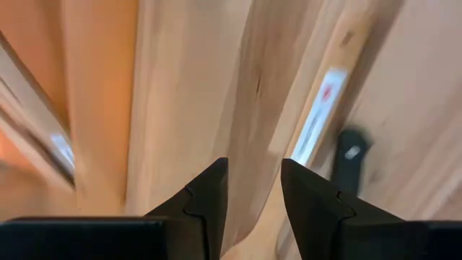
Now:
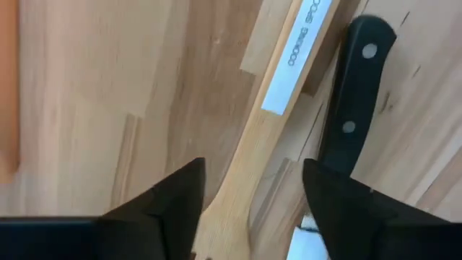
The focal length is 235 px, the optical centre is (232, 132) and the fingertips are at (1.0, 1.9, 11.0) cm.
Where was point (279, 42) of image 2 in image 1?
[294, 135]
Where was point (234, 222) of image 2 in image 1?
[266, 248]
